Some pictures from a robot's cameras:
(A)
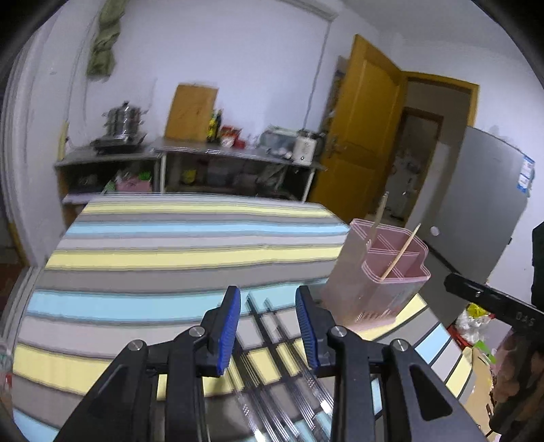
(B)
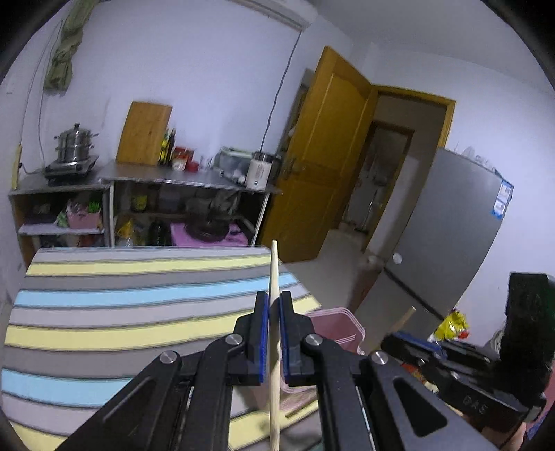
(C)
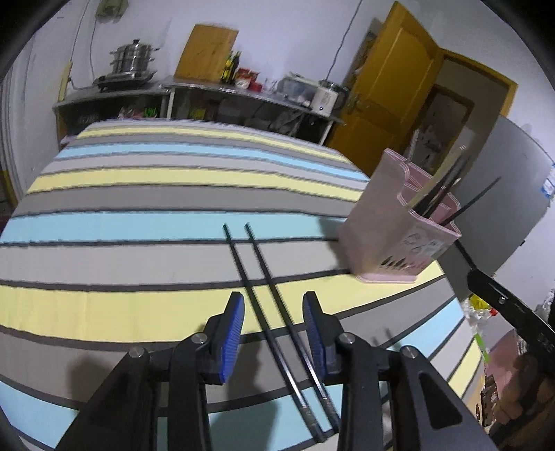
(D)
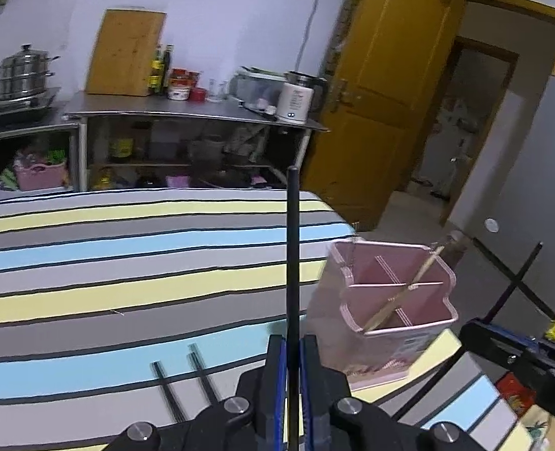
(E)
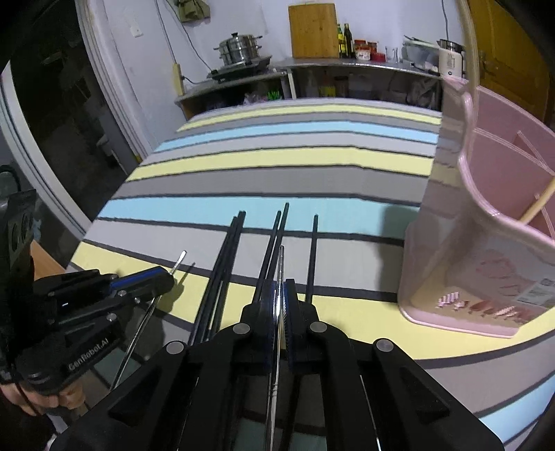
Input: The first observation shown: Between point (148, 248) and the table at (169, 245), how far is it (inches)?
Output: about 1.7 in
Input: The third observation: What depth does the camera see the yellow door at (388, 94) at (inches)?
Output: about 47.4 in
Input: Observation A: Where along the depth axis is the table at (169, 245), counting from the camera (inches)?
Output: about 14.2 in
